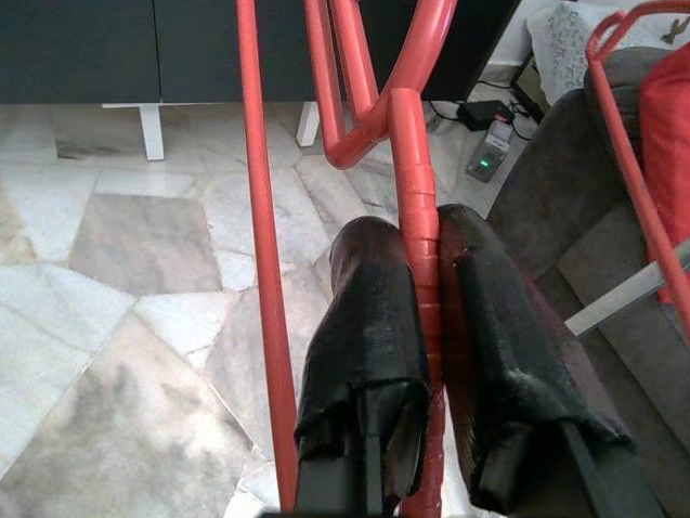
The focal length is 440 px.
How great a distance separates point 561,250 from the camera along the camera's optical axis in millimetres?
836

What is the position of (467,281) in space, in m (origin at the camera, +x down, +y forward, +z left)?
(0.003, 0.067, -0.019)

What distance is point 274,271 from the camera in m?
0.110

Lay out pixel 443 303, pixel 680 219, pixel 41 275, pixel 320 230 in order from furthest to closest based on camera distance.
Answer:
pixel 320 230
pixel 41 275
pixel 680 219
pixel 443 303

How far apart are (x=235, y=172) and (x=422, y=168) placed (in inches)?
40.56

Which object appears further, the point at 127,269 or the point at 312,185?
the point at 312,185

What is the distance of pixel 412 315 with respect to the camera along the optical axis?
0.063 metres

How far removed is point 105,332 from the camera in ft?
2.472

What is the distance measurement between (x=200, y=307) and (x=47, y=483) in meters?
0.344

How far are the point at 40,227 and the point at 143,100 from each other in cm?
31.2

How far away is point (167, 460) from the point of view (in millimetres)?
668

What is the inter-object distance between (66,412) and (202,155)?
632mm

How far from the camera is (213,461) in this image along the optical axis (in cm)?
68.6

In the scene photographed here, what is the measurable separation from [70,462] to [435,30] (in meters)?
0.764

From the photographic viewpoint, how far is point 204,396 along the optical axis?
2.426 feet

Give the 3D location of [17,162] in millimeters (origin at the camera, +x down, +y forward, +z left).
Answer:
(-200, 889, 674)

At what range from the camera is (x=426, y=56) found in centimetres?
9.3

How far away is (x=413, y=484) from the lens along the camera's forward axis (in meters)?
0.068

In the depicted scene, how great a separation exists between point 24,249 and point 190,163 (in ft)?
1.270

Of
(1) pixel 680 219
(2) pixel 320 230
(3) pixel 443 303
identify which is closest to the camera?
(3) pixel 443 303

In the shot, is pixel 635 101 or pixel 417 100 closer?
pixel 417 100

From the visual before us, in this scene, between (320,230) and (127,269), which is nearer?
(127,269)

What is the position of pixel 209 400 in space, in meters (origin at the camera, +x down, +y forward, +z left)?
(0.239, 0.739, 0.230)
